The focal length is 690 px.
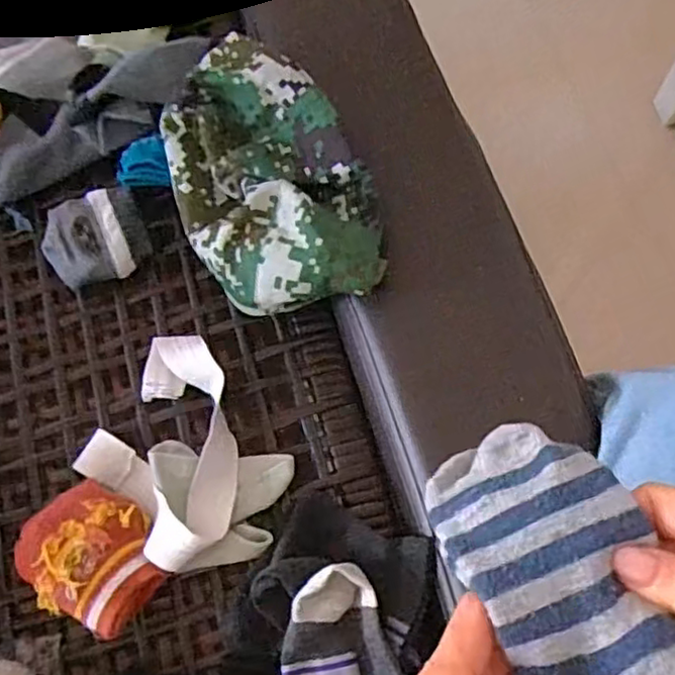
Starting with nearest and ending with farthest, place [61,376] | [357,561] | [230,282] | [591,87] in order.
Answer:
[357,561], [230,282], [61,376], [591,87]

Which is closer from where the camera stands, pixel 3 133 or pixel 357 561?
pixel 357 561

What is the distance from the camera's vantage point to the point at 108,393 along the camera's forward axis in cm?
53.4

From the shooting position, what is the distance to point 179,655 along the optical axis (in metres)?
0.473

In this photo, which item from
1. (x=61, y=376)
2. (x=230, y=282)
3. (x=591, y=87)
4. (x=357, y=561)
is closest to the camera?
(x=357, y=561)

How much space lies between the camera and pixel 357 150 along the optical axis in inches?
19.63

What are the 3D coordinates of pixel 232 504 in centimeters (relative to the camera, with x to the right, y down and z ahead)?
(-7.2, 11.5, 47.3)

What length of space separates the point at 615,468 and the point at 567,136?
3.269ft

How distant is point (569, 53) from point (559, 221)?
0.979 feet

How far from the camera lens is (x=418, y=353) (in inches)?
18.73

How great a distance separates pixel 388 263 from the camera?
49.0 centimetres

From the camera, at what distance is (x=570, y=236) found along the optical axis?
4.122 ft

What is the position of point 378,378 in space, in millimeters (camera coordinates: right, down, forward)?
(28, 28, 474)

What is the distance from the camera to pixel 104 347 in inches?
21.63

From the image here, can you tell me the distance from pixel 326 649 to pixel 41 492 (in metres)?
0.242

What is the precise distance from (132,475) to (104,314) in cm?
13.8

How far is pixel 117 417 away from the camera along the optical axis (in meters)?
0.520

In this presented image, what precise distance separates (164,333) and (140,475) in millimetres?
114

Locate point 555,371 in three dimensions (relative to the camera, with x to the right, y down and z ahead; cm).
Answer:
(14.7, 2.3, 46.4)

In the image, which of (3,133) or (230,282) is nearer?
(230,282)

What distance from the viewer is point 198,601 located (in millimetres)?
485

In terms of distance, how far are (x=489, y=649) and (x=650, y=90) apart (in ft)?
3.865

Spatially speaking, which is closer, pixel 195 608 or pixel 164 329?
pixel 195 608
